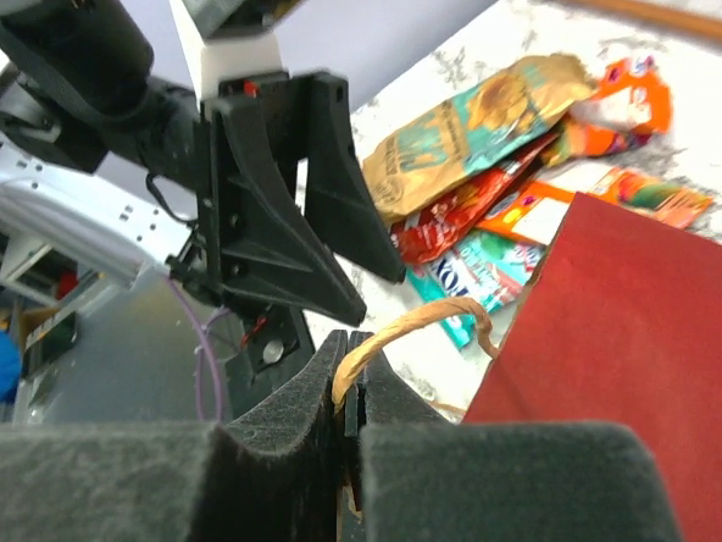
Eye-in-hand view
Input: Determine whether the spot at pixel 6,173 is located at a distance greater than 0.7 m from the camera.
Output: no
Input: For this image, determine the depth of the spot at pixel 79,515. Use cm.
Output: 3.0 cm
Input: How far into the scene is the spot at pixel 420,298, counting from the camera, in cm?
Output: 51.7 cm
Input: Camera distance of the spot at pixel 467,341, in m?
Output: 0.448 m
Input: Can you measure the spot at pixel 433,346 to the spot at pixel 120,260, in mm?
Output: 608 mm
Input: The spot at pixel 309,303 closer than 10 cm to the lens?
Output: no
